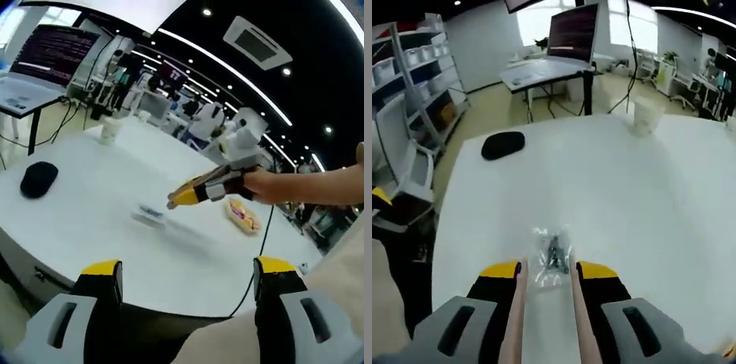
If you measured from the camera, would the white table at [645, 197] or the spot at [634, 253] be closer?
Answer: the spot at [634, 253]
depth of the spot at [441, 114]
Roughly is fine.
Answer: 1.7 m
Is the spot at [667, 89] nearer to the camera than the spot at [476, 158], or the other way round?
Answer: the spot at [476, 158]
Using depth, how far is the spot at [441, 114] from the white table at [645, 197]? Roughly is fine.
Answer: 2.5 m
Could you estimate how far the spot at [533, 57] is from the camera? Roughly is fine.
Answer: 1.6 m
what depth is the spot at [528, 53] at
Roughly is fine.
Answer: 1.7 m
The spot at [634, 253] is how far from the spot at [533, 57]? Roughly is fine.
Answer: 2.2 m
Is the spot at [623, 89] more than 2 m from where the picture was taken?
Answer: yes
